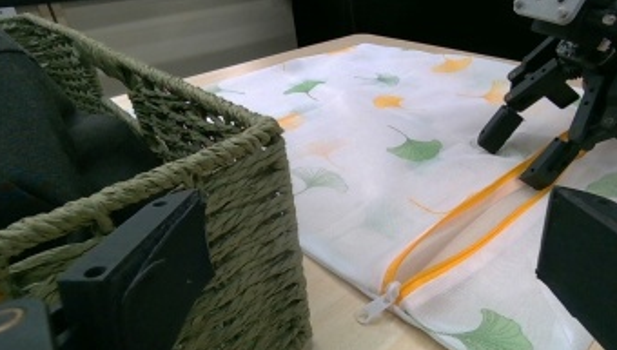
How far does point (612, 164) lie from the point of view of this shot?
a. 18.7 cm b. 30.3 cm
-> b. 30.3 cm
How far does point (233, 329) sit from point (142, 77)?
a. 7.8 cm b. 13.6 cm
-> b. 13.6 cm
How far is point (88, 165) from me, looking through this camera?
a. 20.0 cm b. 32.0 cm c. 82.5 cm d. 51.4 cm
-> a. 20.0 cm
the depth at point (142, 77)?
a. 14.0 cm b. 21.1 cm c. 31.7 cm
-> b. 21.1 cm
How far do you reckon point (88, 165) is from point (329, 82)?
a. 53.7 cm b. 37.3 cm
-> b. 37.3 cm
